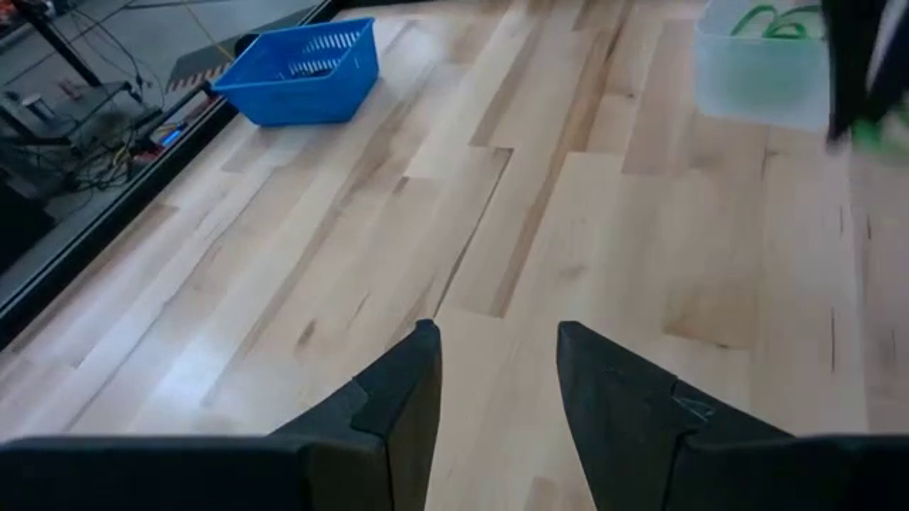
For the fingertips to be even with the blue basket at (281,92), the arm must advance 0.378 metres.
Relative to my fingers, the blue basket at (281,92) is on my left.
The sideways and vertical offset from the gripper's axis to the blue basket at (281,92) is 0.184 metres left and 0.056 metres up.
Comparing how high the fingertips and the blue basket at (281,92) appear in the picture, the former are lower.
